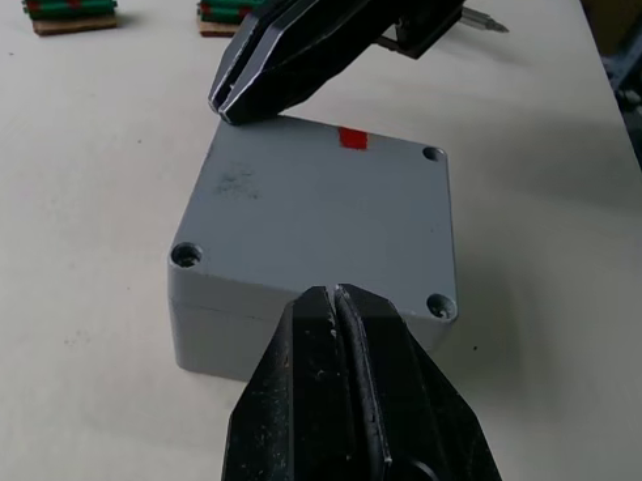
the spot at pixel <160, 186> range from camera: 9 inches
the spot at pixel <165, 356> distance from lens: 7 inches
range to the spot at pixel <233, 82>: 6 inches
depth to the spot at pixel <302, 147>: 6 inches
